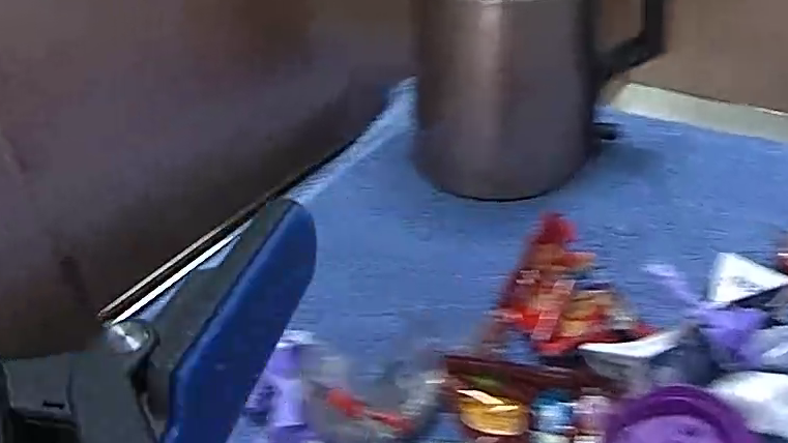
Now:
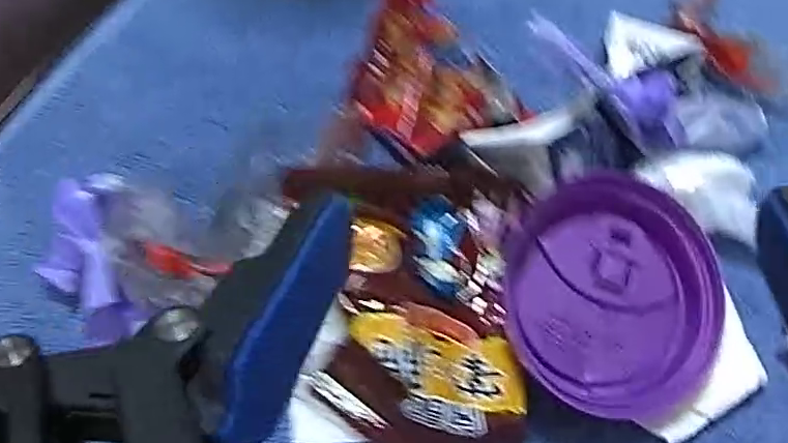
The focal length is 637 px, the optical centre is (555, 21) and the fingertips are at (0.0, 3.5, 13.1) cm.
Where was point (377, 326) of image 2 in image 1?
out of view
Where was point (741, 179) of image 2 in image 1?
out of view
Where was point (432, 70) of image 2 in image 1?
[569, 291]
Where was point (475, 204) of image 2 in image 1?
[585, 396]
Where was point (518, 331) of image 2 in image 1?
out of view
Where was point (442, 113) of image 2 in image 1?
[572, 324]
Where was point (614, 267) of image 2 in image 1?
out of view
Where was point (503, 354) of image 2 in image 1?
out of view
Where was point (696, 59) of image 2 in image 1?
out of view
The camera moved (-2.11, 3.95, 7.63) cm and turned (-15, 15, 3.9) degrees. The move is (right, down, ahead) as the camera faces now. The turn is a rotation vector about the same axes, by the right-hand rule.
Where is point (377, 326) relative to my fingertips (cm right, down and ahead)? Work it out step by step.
Match in image 1: out of view, so can't triangulate
Depth ≈ 17.0 cm
Right of the camera ≈ -5.3 cm
Down from the camera ≈ 9.1 cm
From the fingertips = (right, down, depth) - fingertips = (-5.3, 9.1, 17.0) - (0.0, 3.5, 13.1) = (-5.3, 5.6, 3.9) cm
Is that point where the fingertips would close? no
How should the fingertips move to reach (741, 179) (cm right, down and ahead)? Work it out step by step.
Match in image 1: out of view, so can't triangulate
Depth ≈ 26.0 cm
Right of the camera ≈ 8.0 cm
Down from the camera ≈ 6.8 cm
From the fingertips = (right, down, depth) - fingertips = (8.0, 6.8, 26.0) - (0.0, 3.5, 13.1) = (8.0, 3.3, 12.9) cm
Is that point where the fingertips would close? no
